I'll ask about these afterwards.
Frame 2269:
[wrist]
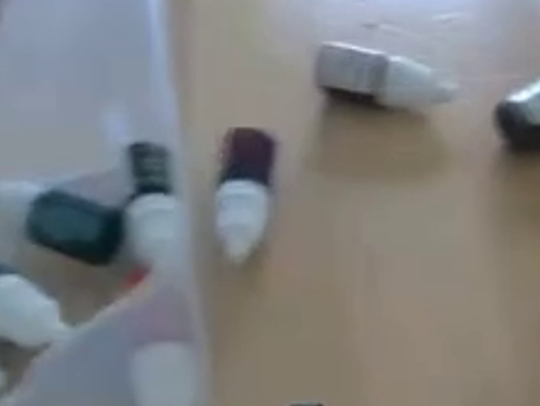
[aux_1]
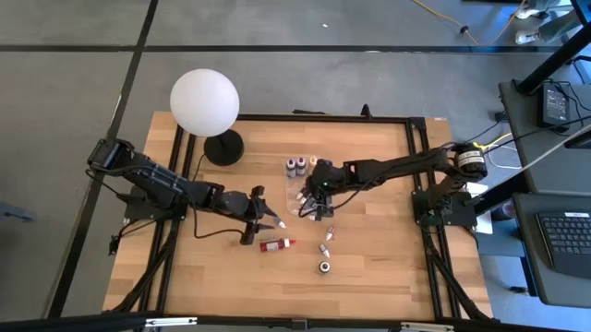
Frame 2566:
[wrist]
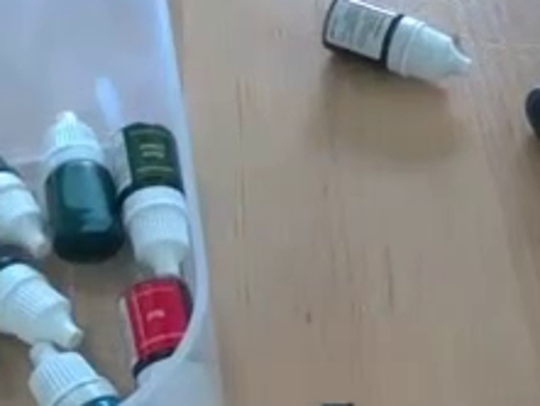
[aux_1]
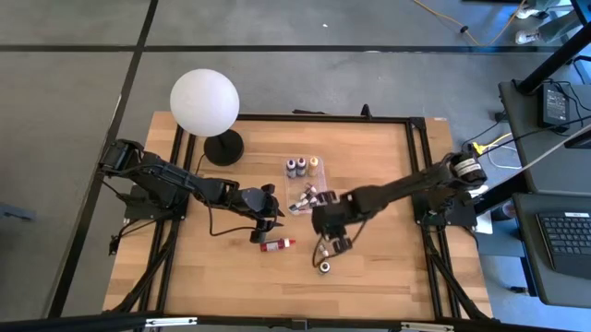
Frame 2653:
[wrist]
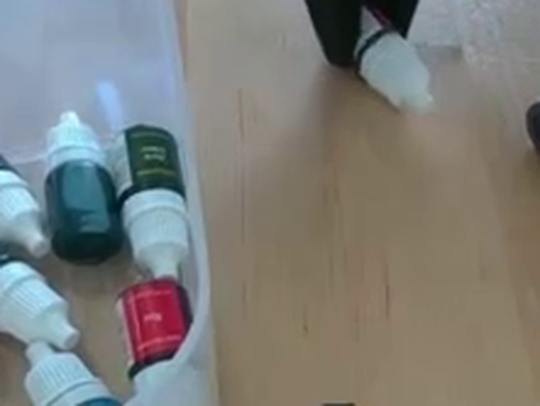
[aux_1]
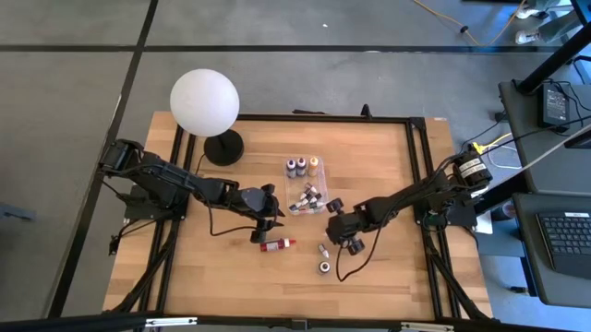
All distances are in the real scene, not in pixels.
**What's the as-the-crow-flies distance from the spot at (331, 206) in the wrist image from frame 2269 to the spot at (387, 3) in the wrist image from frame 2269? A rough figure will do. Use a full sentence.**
From the spot at (331, 206) in the wrist image from frame 2269 to the spot at (387, 3) in the wrist image from frame 2269 it is 12 cm.

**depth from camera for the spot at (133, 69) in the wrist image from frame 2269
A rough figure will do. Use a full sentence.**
The z-distance from the camera to the spot at (133, 69) in the wrist image from frame 2269 is 32 cm.

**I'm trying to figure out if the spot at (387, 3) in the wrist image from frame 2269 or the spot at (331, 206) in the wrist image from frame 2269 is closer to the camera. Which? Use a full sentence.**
The spot at (387, 3) in the wrist image from frame 2269 and the spot at (331, 206) in the wrist image from frame 2269 differ in depth, and the closer of them is the spot at (331, 206) in the wrist image from frame 2269.

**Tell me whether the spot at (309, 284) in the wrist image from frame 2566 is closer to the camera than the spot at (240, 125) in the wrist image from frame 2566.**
Yep.

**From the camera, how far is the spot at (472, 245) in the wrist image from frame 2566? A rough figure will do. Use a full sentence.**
From where the picture was taken, the spot at (472, 245) in the wrist image from frame 2566 is about 22 cm away.

